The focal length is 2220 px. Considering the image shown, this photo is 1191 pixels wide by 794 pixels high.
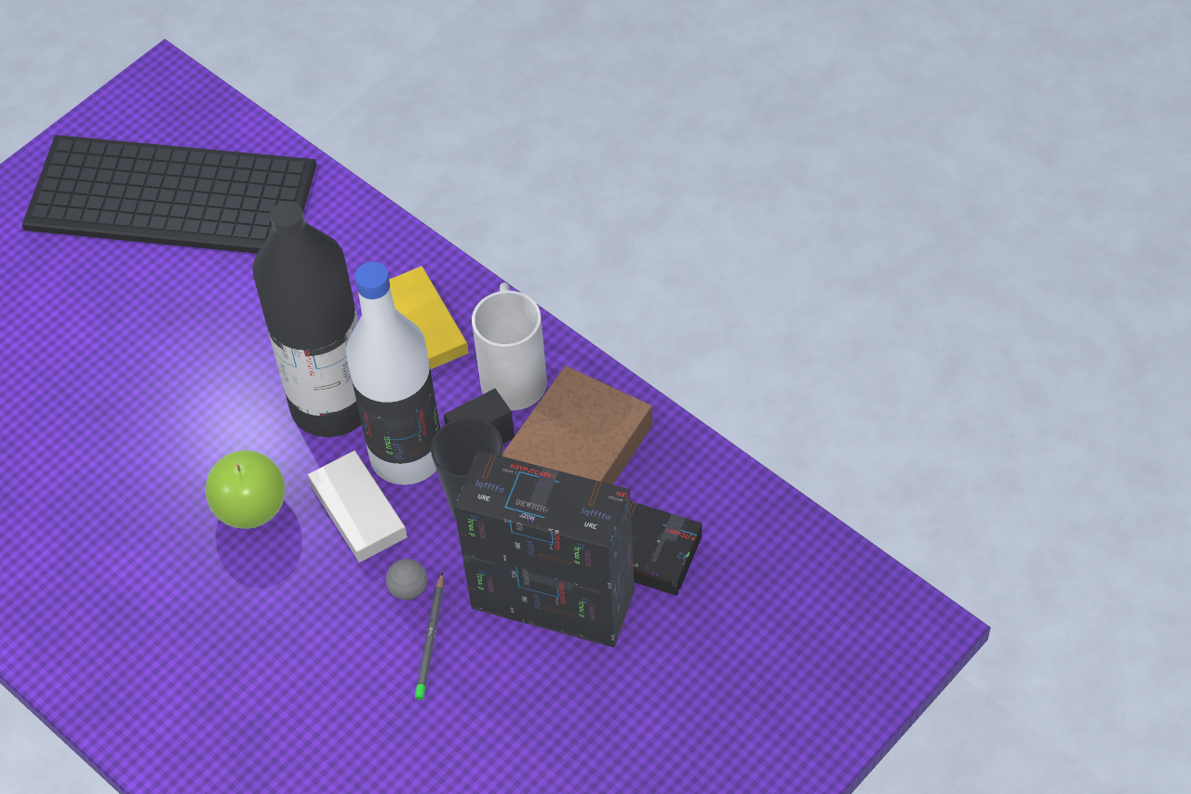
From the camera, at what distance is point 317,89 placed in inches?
131.79

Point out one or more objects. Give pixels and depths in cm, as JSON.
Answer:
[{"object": "box", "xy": [582, 429], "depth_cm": 222.4}, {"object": "mug", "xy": [510, 347], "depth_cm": 219.4}]

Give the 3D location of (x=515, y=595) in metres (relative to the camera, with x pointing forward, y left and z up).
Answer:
(2.104, 0.075, -0.188)

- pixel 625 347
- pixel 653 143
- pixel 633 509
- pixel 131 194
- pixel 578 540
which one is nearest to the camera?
pixel 578 540

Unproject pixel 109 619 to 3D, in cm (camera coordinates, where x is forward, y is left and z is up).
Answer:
(216.7, 47.4, -21.7)

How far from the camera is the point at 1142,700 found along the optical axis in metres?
2.738

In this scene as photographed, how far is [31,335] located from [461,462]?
20.24 inches

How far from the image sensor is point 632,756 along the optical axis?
6.779 ft

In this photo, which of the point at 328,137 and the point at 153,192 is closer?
the point at 153,192

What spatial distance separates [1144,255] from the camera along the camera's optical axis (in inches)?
122.79

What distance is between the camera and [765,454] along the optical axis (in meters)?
2.957

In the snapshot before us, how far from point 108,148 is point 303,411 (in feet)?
1.481

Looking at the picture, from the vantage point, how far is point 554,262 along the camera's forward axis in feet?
10.331

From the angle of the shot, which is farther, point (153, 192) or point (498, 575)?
point (153, 192)

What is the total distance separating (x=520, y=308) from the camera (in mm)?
2246

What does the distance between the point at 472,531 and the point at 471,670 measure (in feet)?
0.553

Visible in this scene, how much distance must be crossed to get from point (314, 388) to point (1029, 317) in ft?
4.054

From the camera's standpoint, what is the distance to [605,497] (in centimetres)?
199.8
